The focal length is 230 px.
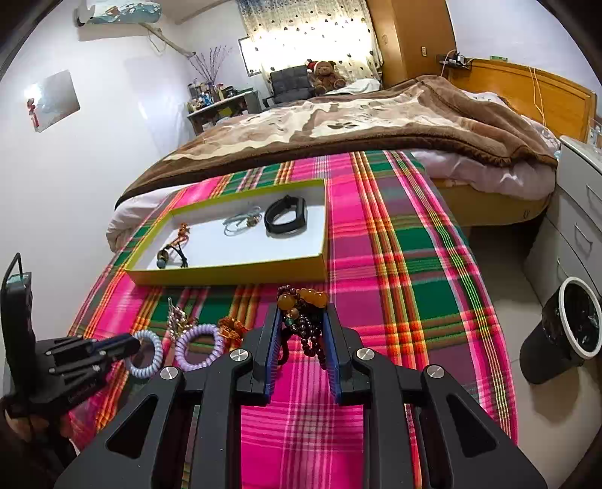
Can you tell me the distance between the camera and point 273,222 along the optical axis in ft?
0.998

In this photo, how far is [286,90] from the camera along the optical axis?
6.757 feet

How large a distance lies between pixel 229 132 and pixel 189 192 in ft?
2.801

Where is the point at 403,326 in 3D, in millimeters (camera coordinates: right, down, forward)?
(83, 58, 164)

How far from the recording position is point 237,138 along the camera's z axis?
3.238 ft

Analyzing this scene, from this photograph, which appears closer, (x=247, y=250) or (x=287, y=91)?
(x=247, y=250)

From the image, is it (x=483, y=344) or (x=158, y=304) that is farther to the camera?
(x=158, y=304)

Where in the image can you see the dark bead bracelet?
(304, 319)

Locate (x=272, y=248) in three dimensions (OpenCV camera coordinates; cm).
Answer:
(-3.1, -0.5, 26.7)

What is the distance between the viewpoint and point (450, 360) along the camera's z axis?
131 mm

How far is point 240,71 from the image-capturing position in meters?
2.022

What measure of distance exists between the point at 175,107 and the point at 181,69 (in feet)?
1.951

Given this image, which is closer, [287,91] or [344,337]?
[344,337]

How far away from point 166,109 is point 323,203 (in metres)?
2.363

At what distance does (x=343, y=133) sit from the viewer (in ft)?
2.420

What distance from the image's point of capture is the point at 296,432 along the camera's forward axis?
12.2cm

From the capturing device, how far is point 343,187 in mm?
333

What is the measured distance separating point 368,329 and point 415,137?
519mm
